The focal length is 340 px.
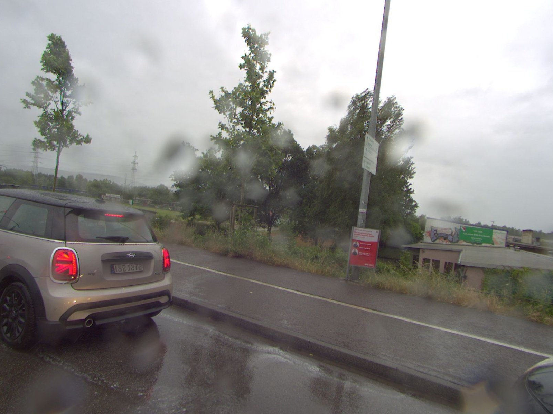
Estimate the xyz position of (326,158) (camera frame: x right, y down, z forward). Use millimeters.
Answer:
(4844, -4556, 33456)

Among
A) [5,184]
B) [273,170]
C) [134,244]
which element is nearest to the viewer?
[134,244]

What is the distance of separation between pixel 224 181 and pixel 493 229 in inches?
1486

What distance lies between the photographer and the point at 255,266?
855cm

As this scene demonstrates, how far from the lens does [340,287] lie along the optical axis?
741cm

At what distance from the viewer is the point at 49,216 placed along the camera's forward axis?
320 centimetres

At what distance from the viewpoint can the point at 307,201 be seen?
43.9m

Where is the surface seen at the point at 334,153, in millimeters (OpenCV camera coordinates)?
(5692, -5133, 34401)

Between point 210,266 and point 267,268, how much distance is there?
1.48m

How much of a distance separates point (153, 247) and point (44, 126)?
1662 cm

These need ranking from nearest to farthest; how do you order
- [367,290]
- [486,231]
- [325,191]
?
[367,290] < [325,191] < [486,231]

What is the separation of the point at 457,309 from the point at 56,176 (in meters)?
18.0

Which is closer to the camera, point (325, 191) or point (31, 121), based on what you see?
point (31, 121)

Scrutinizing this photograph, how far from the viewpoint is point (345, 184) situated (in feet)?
108

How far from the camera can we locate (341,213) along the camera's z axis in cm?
3295

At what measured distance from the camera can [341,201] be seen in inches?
1343

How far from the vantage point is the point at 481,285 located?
665 inches

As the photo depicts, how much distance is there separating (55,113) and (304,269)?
16.3m

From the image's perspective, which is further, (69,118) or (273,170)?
(69,118)

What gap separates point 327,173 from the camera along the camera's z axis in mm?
32573

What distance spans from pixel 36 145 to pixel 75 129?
256 cm

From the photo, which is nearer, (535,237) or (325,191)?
(325,191)

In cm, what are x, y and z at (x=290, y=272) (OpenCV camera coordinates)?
(33, 153, 822)
